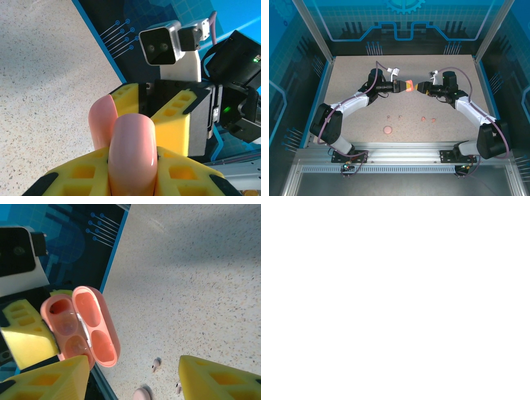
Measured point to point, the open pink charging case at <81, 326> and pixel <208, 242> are 31 cm apart.
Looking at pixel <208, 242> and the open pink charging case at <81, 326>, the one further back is pixel <208, 242>.
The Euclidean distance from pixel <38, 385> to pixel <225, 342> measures 26 cm.
